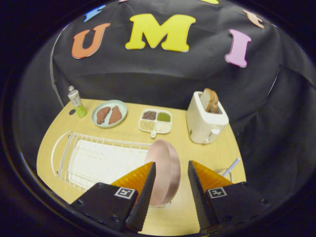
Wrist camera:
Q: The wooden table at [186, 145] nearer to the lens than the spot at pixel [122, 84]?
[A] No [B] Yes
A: B
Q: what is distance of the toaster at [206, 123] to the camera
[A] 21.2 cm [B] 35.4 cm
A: B
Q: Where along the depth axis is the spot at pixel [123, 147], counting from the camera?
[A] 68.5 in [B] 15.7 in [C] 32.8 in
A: B
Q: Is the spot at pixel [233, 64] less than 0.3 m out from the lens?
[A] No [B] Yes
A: A
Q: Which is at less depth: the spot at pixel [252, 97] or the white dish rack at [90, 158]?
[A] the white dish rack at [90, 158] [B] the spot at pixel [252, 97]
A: A
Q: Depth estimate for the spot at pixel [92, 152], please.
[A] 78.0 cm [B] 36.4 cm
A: B
